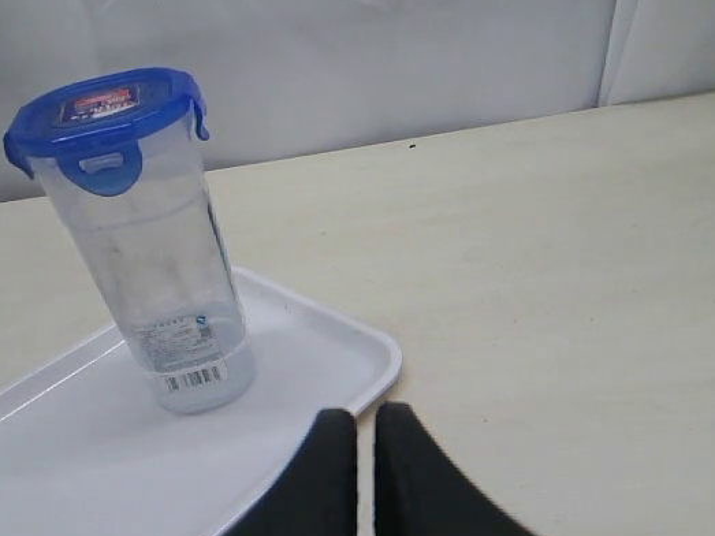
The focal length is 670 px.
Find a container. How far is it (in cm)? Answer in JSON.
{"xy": [168, 271], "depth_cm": 31.3}
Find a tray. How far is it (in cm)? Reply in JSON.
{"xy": [26, 505], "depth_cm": 35.2}
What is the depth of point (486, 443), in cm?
34.0
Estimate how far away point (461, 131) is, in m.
0.68
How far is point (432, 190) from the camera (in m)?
0.58
